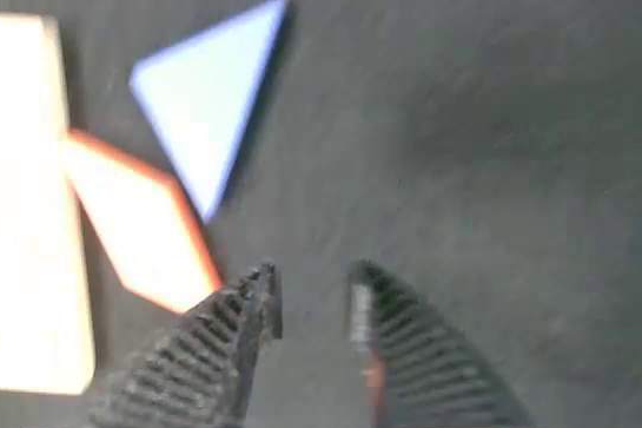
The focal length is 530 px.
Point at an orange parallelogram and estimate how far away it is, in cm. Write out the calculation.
Position in the image: (139, 231)
Endpoints: (96, 236), (182, 192)
Span in the image = √((182 - 96)² + (236 - 192)²) = 97 px
Physical span ≈ 3.1 cm
Distance from the camera = focal length · physical span / span in the image = 530 · 3.1 / 97 = 16.9 cm
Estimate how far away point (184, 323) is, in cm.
10.3
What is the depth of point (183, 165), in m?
0.15
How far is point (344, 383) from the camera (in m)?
0.18
